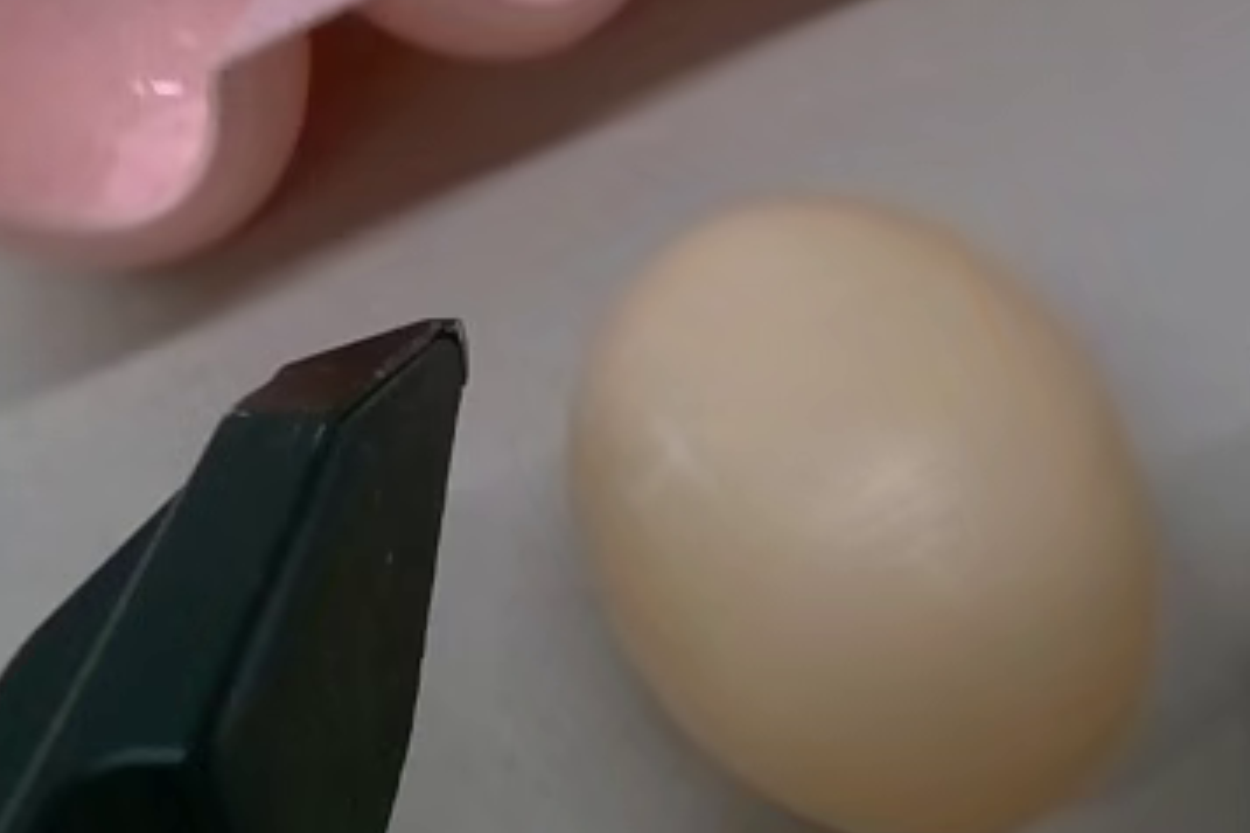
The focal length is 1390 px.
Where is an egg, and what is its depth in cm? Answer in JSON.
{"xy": [866, 523], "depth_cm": 8.4}
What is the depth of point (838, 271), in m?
0.095
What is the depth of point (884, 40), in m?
0.156
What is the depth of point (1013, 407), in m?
0.089
